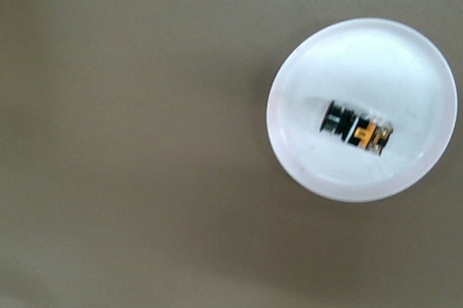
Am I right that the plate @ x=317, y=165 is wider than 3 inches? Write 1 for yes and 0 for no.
1
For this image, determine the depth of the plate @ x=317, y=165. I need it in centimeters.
~43.7 centimeters
